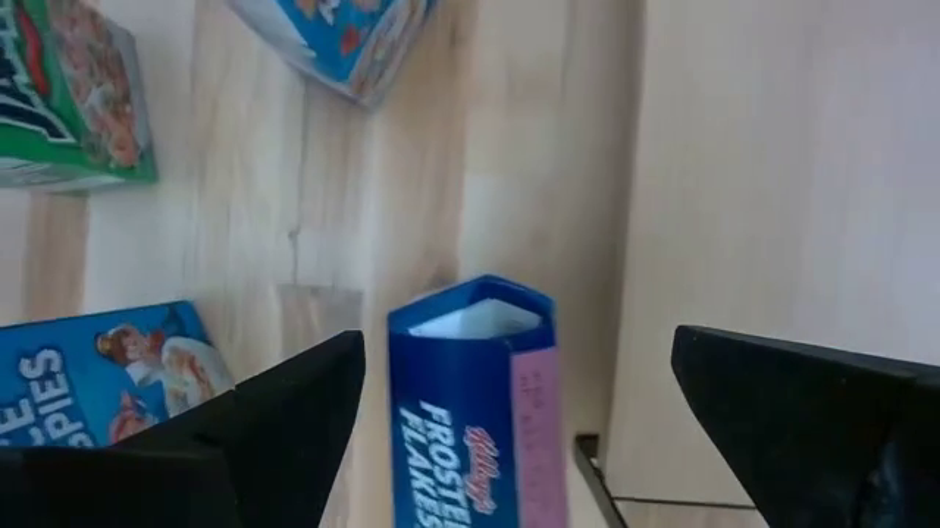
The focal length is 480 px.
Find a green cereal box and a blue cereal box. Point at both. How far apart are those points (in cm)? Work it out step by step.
Green cereal box: pixel (77, 147), depth ≈ 18.1 cm
Blue cereal box: pixel (478, 456), depth ≈ 9.9 cm
Difference in the image plane ≈ 17.6 cm
Depth difference = 18.1 − 9.9 = 8.2 cm
Total distance = √(difference in the image plane² + depth difference²) = √(17.6² + 8.2²) = 19.4 cm
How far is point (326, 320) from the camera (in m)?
0.23
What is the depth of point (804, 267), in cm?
19.0
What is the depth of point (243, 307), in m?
0.23
